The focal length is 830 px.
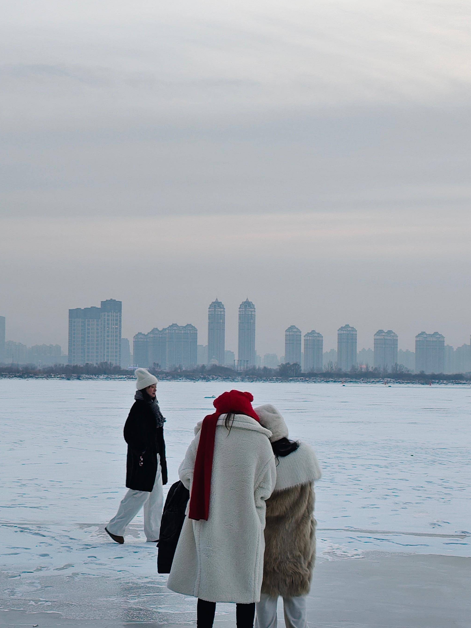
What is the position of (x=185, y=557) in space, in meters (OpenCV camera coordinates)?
(-0.27, 1.32, 4.43)

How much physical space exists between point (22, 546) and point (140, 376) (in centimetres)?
185

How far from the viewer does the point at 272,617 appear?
458cm

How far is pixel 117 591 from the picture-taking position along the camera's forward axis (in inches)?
230

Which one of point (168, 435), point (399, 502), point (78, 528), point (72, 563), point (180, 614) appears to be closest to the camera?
point (180, 614)

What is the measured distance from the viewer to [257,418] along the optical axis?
4508 millimetres

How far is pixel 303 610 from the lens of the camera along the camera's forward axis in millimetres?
4521

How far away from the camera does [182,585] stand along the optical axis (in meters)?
4.39

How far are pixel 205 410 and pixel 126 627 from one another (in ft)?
92.3

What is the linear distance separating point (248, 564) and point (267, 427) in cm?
73

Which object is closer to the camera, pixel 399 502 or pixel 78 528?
pixel 78 528

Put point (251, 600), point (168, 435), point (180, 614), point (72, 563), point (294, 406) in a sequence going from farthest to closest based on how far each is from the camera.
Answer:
point (294, 406), point (168, 435), point (72, 563), point (180, 614), point (251, 600)

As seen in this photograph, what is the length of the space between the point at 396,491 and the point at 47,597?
664 cm

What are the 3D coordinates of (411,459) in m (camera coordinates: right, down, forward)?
(3.28, 2.74, 15.57)

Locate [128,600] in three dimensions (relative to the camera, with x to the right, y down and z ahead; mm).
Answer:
(-741, 1985, 5635)

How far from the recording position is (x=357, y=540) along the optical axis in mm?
8026

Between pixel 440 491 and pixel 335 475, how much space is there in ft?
6.45

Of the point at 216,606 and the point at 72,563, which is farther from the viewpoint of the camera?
the point at 72,563

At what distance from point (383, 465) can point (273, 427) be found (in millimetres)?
10552

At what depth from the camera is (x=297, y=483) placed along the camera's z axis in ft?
14.7

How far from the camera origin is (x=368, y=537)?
8.16m

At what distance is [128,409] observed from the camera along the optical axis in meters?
34.6

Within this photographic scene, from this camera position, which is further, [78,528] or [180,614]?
[78,528]
